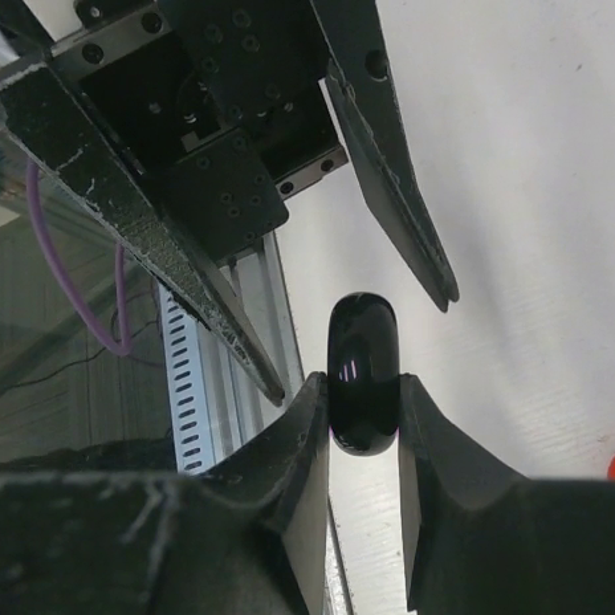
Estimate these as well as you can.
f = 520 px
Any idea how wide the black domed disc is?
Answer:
1.9 cm
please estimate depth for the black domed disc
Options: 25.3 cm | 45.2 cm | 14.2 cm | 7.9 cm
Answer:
14.2 cm
